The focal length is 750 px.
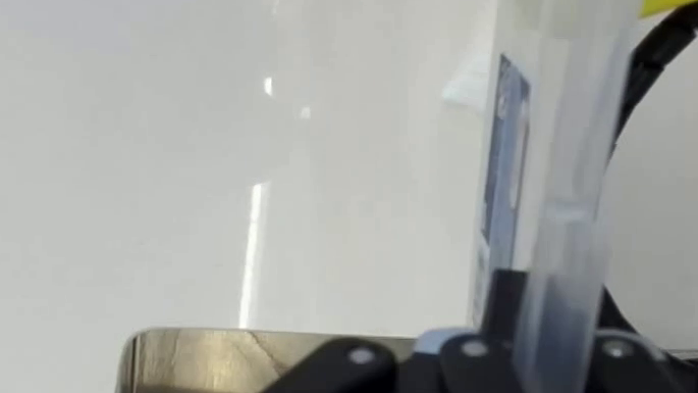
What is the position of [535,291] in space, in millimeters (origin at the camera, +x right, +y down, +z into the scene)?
(32, 16, 127)

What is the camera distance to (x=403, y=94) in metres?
0.325

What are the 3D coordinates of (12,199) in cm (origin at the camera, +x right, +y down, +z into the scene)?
(-13.3, 0.2, 30.4)

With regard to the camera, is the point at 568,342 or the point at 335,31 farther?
the point at 335,31

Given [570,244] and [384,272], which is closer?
[570,244]

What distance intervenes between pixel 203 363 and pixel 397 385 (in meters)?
0.229

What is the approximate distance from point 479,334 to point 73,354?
0.239 m

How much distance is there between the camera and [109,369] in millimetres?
324

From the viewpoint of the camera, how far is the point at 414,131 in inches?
12.95

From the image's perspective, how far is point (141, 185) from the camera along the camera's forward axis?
31.1cm

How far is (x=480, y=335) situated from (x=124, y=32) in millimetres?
220

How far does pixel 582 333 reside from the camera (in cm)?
12.5

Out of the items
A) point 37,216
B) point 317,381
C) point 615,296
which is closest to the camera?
point 317,381

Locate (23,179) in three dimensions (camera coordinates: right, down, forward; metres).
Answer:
(-0.128, -0.006, 0.303)

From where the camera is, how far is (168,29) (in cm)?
30.2

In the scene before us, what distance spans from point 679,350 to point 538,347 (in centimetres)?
29.2

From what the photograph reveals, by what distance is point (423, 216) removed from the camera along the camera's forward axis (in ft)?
1.108

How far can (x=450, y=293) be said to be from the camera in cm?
34.7

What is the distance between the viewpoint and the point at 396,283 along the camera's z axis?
34.1 centimetres

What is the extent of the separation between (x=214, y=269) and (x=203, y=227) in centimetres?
2.0

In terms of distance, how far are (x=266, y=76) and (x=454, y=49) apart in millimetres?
82

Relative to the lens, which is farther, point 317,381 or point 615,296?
point 615,296

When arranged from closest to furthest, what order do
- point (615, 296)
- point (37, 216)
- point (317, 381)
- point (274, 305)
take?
1. point (317, 381)
2. point (37, 216)
3. point (274, 305)
4. point (615, 296)
